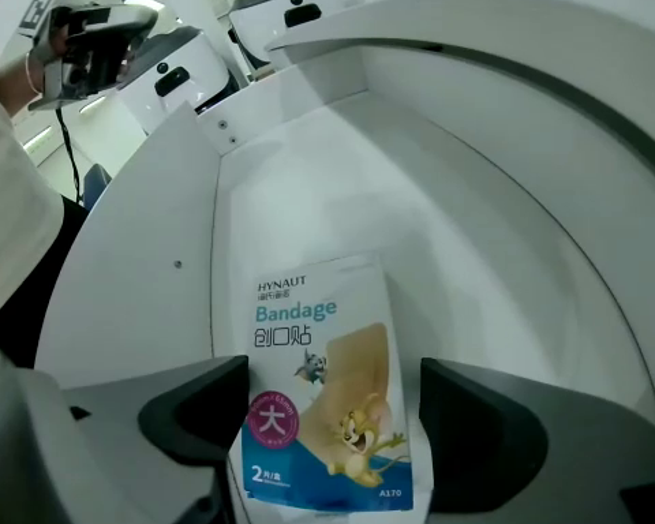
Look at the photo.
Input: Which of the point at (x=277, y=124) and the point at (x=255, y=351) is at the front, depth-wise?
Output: The point at (x=255, y=351).
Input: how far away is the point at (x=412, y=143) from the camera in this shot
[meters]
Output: 0.19m.
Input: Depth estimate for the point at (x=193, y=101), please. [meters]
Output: 0.72m.
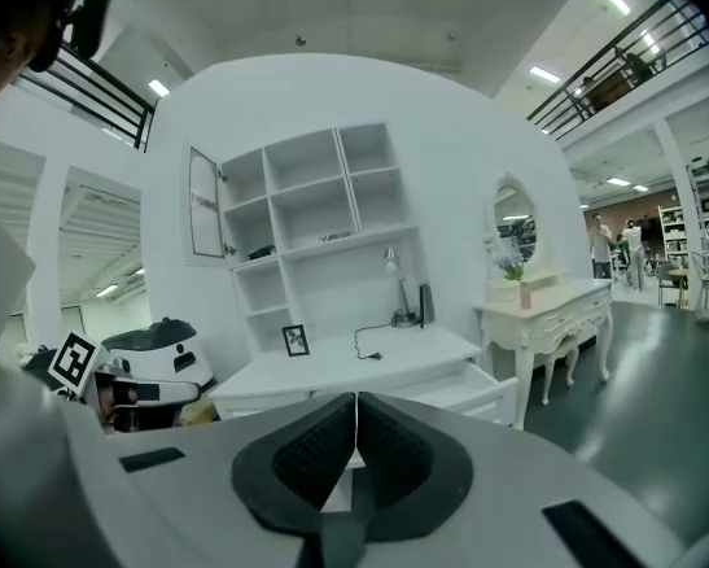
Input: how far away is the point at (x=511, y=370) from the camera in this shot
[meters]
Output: 1.17m.
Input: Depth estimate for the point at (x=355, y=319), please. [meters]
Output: 1.17m.
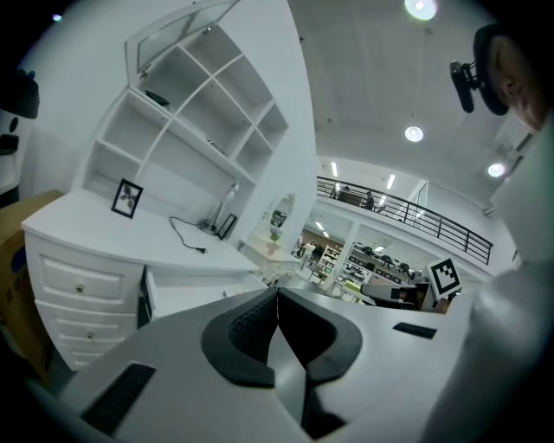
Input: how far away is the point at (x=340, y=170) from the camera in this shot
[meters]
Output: 5.01m.
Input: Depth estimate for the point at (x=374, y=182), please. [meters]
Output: 4.56m.
